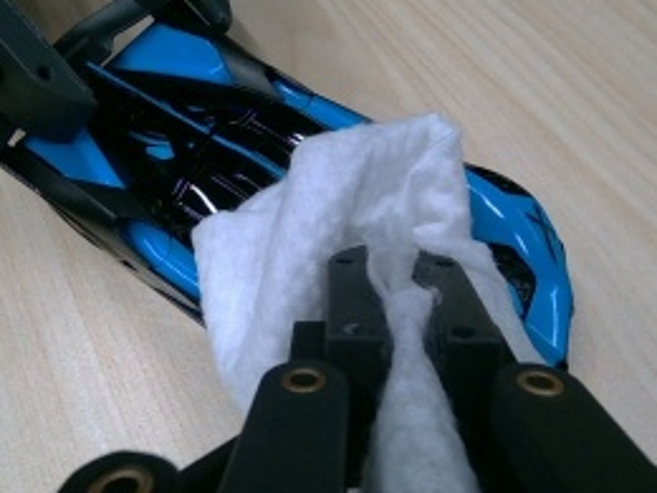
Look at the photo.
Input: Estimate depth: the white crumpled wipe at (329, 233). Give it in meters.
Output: Its depth is about 0.092 meters.
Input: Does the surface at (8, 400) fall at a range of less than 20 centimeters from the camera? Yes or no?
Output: yes
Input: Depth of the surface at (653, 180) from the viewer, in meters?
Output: 0.155 meters or so.
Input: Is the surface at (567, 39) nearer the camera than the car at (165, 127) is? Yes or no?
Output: no
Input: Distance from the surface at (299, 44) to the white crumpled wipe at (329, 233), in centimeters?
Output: Around 11.9 centimeters, point to point.
